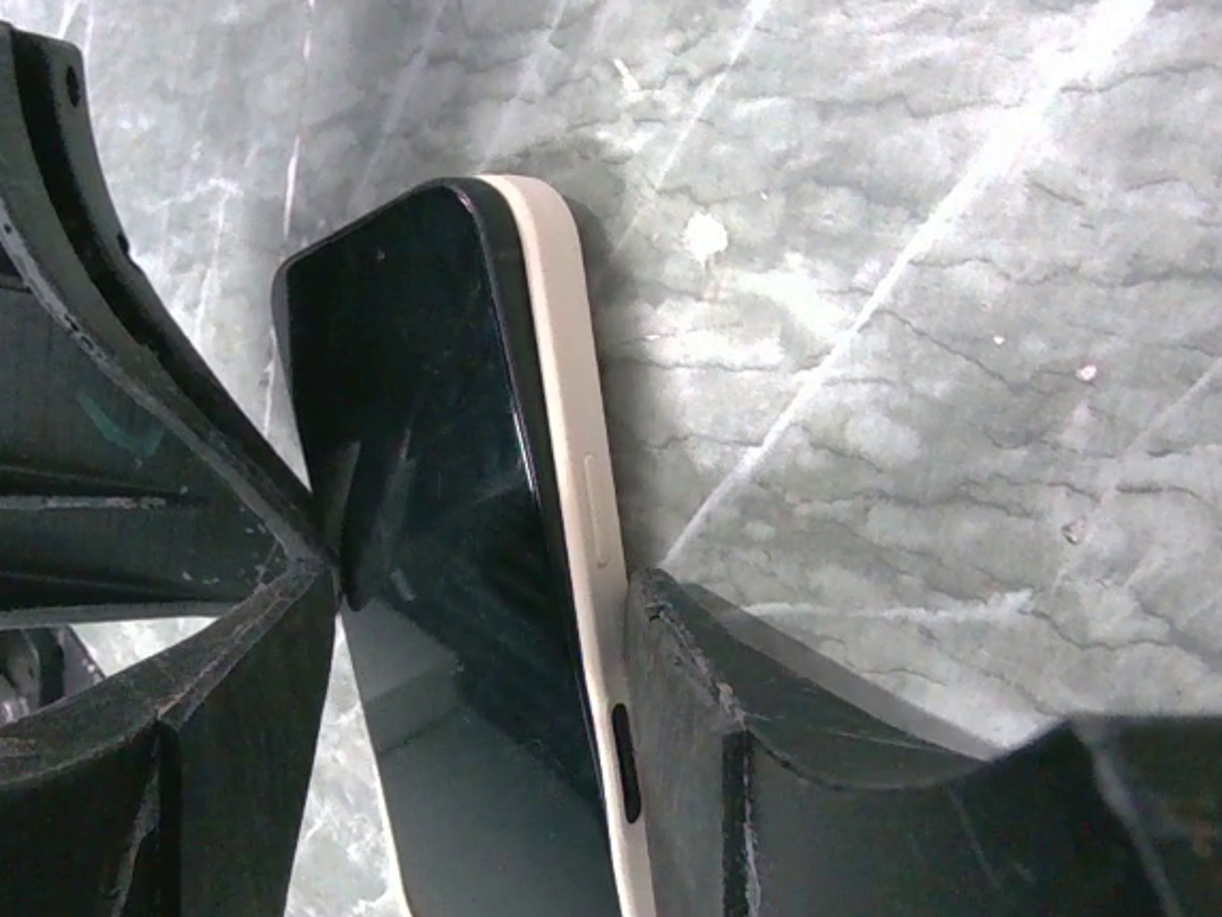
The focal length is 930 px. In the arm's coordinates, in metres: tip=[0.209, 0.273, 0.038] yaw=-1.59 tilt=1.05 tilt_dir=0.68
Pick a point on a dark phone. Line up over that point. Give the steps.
Dark phone: pixel (406, 325)
Going straight down, the gripper lands at: (505, 580)
Offset right in the picture ~ -0.021 m
Offset up in the picture ~ 0.042 m
Picture right, in the arm's axes = (cos(yaw), sin(yaw)) = (cos(-1.59), sin(-1.59)) = (-0.019, -1.000)
Picture up, in the arm's axes = (-sin(yaw), cos(yaw)) = (1.000, -0.019)
Move = offset right * picture right + offset up * picture up = -0.021 * (-0.019, -1.000) + 0.042 * (1.000, -0.019) = (0.042, 0.020) m
Target = tip + move = (0.209, 0.273) + (0.042, 0.020) = (0.251, 0.293) m
Length of the move = sqrt(0.042**2 + 0.020**2) = 0.047 m
Lined up to begin with (within 0.02 m)? 0.047 >= 0.02, so no
